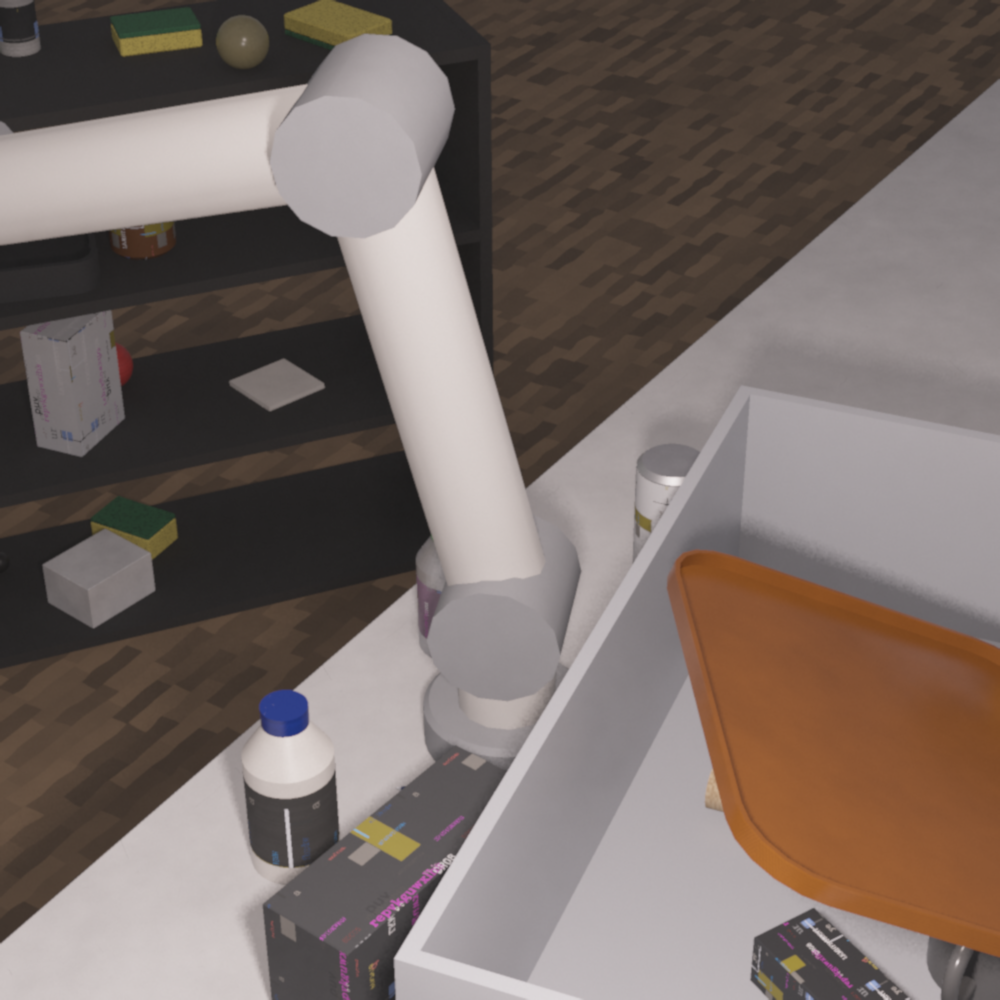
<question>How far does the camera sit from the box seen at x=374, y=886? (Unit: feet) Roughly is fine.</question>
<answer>4 feet</answer>
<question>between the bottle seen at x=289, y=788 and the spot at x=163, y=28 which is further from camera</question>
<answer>The spot at x=163, y=28</answer>
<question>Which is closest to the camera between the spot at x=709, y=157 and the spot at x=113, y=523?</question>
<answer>The spot at x=113, y=523</answer>
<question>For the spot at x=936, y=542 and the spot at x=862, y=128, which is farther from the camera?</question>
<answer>The spot at x=862, y=128</answer>
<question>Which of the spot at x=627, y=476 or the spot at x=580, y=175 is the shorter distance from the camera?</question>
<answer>The spot at x=627, y=476</answer>
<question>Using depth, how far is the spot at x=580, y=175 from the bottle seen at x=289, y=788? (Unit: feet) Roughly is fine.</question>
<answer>8 feet</answer>
